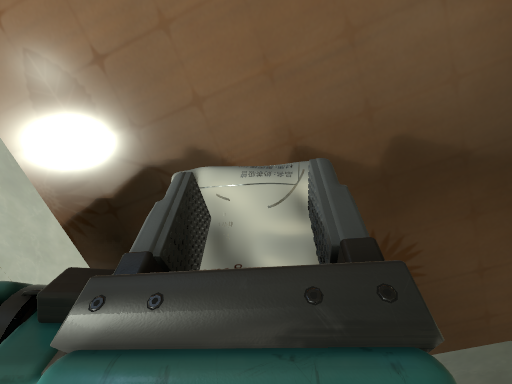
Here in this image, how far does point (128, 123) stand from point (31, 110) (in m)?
0.08

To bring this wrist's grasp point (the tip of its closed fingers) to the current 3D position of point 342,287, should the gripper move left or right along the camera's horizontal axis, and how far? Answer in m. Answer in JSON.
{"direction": "right", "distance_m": 0.023}

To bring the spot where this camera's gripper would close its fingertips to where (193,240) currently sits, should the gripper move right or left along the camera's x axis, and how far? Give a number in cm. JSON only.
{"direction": "left", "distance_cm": 3.1}

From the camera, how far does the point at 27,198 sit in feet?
3.60

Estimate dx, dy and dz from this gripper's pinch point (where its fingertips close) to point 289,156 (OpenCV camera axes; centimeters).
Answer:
(2.7, -2.8, 4.9)

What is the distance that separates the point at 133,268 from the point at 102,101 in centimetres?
15.9

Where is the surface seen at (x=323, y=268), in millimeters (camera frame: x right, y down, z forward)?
(19, 21, 64)

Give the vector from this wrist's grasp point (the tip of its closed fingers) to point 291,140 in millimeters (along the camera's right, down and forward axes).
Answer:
(28, -40, 45)

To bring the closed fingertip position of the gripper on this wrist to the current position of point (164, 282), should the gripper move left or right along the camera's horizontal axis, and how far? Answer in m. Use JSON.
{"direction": "left", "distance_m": 0.026}

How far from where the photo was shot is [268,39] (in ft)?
0.51

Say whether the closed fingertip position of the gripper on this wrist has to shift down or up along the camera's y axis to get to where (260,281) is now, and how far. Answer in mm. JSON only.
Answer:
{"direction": "down", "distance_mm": 25}

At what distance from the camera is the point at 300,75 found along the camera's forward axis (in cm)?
16.2

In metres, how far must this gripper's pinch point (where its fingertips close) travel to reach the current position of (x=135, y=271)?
0.07

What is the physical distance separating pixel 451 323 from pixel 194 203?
265 millimetres

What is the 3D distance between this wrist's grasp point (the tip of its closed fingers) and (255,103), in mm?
76

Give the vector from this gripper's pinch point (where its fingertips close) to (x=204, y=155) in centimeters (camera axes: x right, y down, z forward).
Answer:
(-4.1, -2.9, 5.4)

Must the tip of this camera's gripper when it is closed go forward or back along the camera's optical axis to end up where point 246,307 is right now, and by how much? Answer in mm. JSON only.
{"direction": "back", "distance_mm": 73}

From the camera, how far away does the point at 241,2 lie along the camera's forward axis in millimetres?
151

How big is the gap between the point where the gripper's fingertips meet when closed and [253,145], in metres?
0.06

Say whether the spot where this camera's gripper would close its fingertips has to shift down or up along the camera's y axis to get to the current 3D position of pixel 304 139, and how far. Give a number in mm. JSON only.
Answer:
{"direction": "up", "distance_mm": 40}
